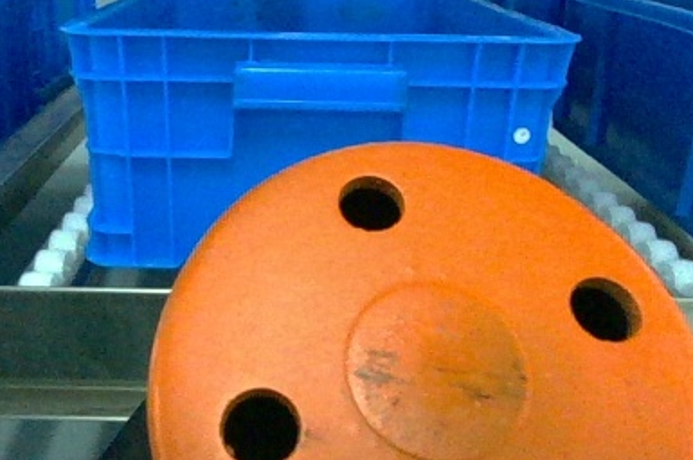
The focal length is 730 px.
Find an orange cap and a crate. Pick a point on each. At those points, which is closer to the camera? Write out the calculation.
Orange cap: at (438, 398), depth ≈ 7.4 cm
Crate: at (315, 101), depth ≈ 43.1 cm
Compare the depths: 7.4 < 43.1
Closer: orange cap
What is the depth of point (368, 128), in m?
0.452
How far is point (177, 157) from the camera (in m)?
0.456
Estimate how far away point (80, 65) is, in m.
0.438
